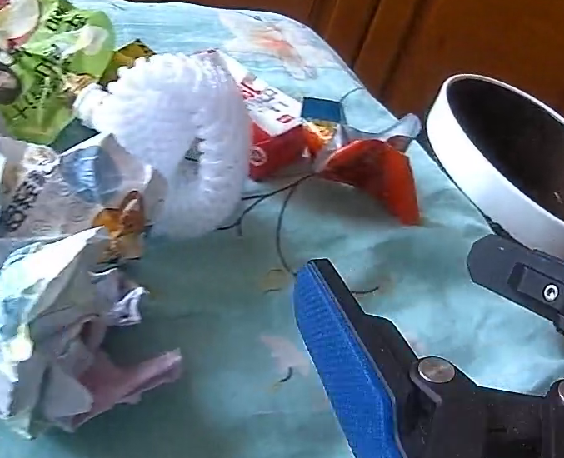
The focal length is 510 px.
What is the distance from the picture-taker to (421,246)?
29.7 centimetres

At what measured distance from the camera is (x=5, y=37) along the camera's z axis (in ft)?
0.805

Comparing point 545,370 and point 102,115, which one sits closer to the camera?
point 102,115

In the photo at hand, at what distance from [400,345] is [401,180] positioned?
7.93 inches

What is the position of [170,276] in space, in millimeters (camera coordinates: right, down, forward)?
(-50, 22, 232)

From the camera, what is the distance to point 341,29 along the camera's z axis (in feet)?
2.751

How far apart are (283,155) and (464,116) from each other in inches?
10.82

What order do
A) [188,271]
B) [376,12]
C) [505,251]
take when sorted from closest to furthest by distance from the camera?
[505,251] → [188,271] → [376,12]

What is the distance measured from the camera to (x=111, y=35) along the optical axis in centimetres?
25.0

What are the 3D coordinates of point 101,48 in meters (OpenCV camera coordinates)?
(-0.094, -0.095, 0.248)

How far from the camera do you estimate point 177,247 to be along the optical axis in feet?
0.801

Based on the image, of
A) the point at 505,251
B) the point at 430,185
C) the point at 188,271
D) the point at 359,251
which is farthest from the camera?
the point at 430,185

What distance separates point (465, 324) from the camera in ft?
0.885

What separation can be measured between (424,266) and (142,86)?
0.183 m

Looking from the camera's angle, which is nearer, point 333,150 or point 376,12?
point 333,150

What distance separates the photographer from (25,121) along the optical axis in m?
0.231

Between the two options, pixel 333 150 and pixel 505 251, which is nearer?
pixel 505 251

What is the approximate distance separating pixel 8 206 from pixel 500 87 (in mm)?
448

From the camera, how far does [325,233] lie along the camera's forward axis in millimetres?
281

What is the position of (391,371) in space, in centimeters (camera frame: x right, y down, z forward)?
(2.0, 2.5, 8.7)

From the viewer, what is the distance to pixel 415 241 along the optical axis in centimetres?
29.8

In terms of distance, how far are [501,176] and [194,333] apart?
0.226 m

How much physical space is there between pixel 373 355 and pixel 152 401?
0.124 m
